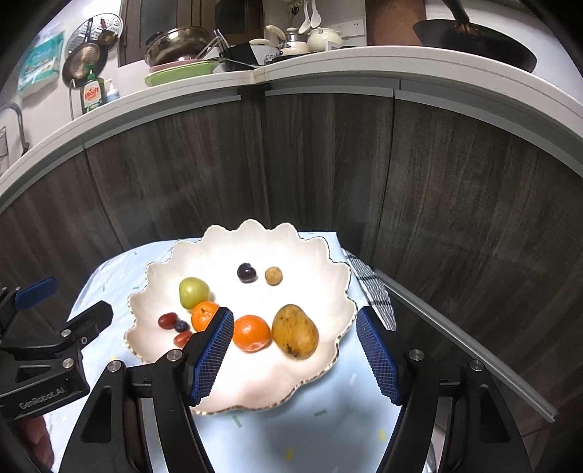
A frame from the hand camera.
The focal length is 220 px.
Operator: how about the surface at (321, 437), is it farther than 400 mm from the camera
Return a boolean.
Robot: False
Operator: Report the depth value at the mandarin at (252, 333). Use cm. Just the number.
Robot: 23.1
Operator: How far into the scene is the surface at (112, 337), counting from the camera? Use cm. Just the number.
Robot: 25.1
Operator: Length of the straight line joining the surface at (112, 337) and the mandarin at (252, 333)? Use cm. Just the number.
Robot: 25.2
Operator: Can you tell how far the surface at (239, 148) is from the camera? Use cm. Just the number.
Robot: 53.5
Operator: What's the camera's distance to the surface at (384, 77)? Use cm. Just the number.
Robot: 22.6
